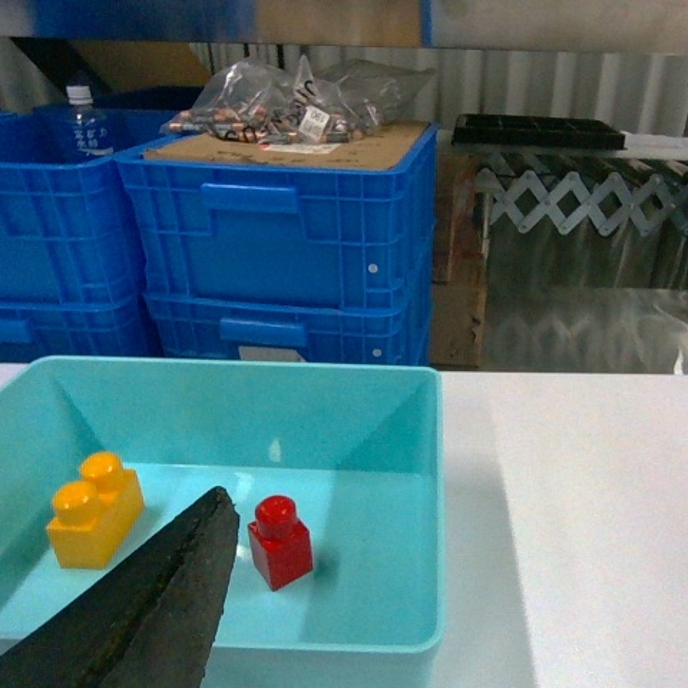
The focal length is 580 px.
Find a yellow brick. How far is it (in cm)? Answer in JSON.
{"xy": [96, 508], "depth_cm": 38.0}
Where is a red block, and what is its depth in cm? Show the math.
Location: (278, 542)
Edges: (252, 554), (306, 527)
Size in pixels = √((306 - 252)² + (554 - 527)²) = 60 px
Actual size ≈ 3.9 cm
Distance = focal length · actual size / size in pixels = 580 · 3.9 / 60 = 37.7 cm
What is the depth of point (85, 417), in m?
0.47
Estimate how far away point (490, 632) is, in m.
0.36
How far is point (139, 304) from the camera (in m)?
0.70
